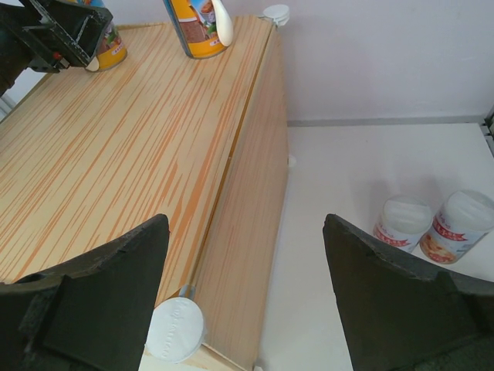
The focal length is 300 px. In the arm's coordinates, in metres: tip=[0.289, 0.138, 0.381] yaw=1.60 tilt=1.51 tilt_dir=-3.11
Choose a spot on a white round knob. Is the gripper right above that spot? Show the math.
White round knob: pixel (177, 328)
Spot straight below the gripper: (285, 339)
Error right in the image ≈ -0.048 m
Error up in the image ≈ -0.040 m (measured parallel to the ground, though from here the point appears above the landing spot)
Image right, in the arm's axes = (cos(yaw), sin(yaw)) = (cos(1.60), sin(1.60)) = (-0.029, 1.000)
Image up, in the arm's axes = (-sin(yaw), cos(yaw)) = (-1.000, -0.029)
Move = error right * image right + error up * image up = -0.048 * (-0.029, 1.000) + (-0.040) * (-1.000, -0.029) = (0.041, -0.047) m
New position = tip + move = (0.289, 0.138) + (0.041, -0.047) = (0.330, 0.091) m
Length of the move = sqrt(0.041^2 + (-0.047)^2) = 0.062 m
Lined up (within 0.02 m)? 0.062 >= 0.02, so no
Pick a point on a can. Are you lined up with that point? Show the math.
Can: pixel (464, 219)
Spot straight below the gripper: (285, 339)
Error right in the image ≈ 0.253 m
Error up in the image ≈ 0.118 m
Image right, in the arm's axes = (cos(yaw), sin(yaw)) = (cos(1.60), sin(1.60)) = (-0.029, 1.000)
Image up, in the arm's axes = (-sin(yaw), cos(yaw)) = (-1.000, -0.029)
Move = error right * image right + error up * image up = 0.253 * (-0.029, 1.000) + 0.118 * (-1.000, -0.029) = (-0.125, 0.250) m
New position = tip + move = (0.289, 0.138) + (-0.125, 0.250) = (0.164, 0.388) m
Length of the move = sqrt((-0.125)^2 + 0.250^2) = 0.280 m
Lined up (within 0.02 m)? 0.280 >= 0.02, so no
